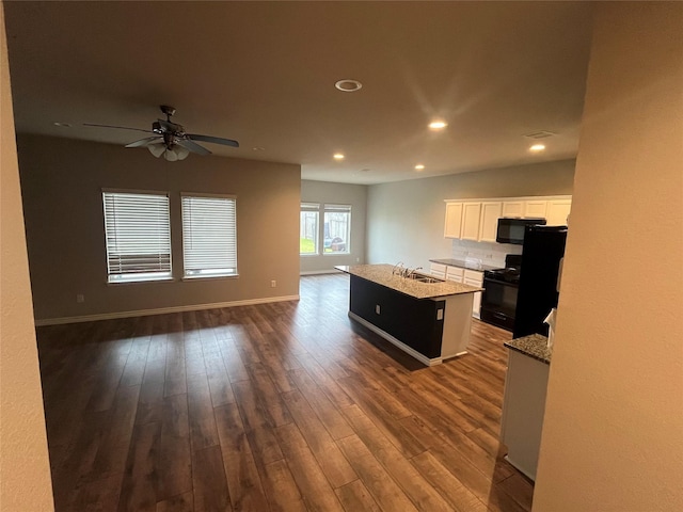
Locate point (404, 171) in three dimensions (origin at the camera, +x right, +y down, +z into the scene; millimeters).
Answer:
(1250, -1670, 6285)

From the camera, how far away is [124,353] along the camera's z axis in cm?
376

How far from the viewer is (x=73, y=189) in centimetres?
442

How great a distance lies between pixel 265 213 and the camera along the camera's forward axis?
5.75 meters

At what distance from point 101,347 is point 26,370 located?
4.05 m

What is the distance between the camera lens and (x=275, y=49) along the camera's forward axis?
183 centimetres

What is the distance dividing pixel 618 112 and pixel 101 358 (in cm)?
476

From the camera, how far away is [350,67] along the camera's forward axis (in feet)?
6.59

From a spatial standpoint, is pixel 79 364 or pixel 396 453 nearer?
pixel 396 453

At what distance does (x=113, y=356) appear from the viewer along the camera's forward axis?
3666 mm

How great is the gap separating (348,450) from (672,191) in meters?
2.30

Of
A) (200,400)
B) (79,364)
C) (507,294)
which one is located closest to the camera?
(200,400)

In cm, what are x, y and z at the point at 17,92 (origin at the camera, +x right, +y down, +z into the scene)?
(-255, -129, 251)

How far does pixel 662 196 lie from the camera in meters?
1.08

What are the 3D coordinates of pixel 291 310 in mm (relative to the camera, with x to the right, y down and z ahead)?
(-867, 961, 5582)

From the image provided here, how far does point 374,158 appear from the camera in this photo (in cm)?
503

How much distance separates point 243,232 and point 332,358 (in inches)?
117

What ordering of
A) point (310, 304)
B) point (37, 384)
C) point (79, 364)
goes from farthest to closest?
1. point (310, 304)
2. point (79, 364)
3. point (37, 384)

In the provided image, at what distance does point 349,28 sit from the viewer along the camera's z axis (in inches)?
63.2

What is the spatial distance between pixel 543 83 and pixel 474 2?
1.10 m

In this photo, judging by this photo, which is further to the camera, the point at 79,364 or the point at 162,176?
the point at 162,176

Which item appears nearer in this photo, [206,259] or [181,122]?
[181,122]

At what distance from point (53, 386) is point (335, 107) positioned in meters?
3.67
